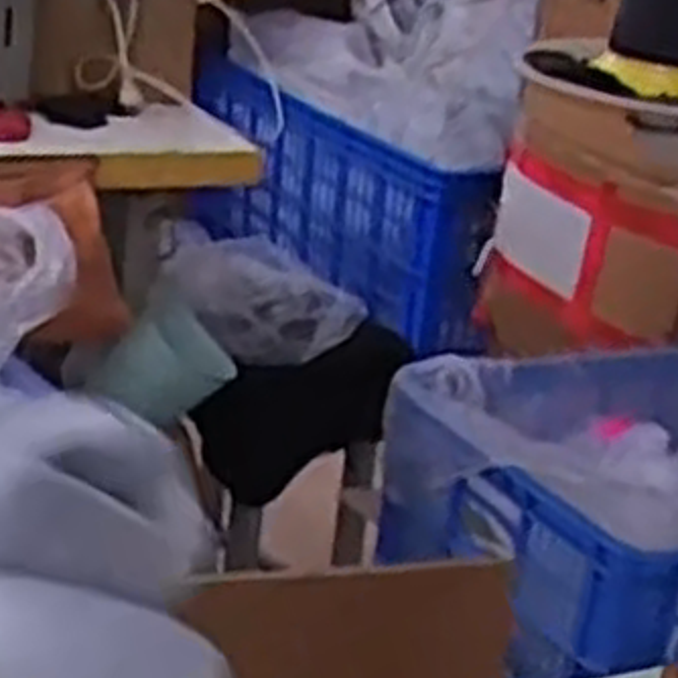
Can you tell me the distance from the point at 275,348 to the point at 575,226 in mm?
560

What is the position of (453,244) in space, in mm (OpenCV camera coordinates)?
(183, -150, 2413)

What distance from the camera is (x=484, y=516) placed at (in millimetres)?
1335

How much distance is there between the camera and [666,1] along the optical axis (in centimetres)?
58.7

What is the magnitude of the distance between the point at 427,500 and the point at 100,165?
433 millimetres

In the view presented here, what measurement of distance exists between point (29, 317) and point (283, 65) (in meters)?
1.660

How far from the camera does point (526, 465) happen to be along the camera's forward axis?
1.264 metres

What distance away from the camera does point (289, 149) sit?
106.33 inches

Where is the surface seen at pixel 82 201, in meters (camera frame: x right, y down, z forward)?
(-0.230, -0.123, 1.367)

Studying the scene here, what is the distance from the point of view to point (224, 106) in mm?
2867

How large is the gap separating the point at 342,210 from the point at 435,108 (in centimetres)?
23.2

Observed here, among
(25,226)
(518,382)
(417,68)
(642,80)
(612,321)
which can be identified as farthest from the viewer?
(417,68)

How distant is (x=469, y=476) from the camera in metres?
1.325

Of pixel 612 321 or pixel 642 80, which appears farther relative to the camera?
pixel 612 321

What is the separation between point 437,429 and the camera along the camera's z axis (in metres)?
1.345

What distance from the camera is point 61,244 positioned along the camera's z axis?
48.20 inches

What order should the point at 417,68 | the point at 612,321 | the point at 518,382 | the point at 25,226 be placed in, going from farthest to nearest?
the point at 417,68, the point at 612,321, the point at 518,382, the point at 25,226

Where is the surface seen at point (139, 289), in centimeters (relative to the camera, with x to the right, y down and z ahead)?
(-20.2, -5.0, 154.0)

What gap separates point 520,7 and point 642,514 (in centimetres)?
171.0

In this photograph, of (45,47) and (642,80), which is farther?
(45,47)

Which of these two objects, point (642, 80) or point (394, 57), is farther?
point (394, 57)

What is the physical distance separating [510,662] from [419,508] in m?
0.178

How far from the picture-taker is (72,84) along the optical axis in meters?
1.547
